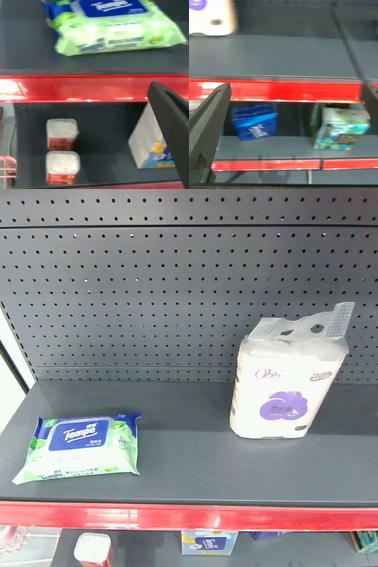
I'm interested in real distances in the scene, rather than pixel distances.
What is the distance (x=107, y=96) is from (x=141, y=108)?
1.860 ft

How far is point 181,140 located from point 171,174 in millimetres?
682

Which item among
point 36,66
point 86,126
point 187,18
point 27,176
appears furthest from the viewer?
point 86,126

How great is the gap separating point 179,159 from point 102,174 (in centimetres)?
60.5

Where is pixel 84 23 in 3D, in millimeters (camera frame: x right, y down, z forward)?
(-14, -100, 327)

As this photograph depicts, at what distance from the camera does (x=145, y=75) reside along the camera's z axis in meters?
0.344

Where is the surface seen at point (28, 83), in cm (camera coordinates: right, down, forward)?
(-9.1, -1.5, 30.6)

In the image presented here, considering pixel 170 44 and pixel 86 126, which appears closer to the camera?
pixel 170 44

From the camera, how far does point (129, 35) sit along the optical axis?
0.344 m

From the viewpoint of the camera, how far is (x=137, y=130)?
0.701m

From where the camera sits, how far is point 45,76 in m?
0.312

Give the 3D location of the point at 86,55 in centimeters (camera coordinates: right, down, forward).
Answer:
(-1.3, -5.9, 34.9)

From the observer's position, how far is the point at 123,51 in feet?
1.216

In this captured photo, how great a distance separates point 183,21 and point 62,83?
0.967 ft

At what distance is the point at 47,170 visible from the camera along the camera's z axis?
56.8cm

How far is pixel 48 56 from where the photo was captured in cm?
33.5

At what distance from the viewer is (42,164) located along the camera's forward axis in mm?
655

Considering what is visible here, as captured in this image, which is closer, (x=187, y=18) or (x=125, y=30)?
(x=125, y=30)

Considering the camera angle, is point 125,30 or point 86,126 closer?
point 125,30

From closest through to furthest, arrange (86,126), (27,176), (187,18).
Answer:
1. (187,18)
2. (27,176)
3. (86,126)

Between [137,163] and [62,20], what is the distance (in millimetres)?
517

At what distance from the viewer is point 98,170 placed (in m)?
0.683

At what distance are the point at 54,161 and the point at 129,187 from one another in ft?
0.790
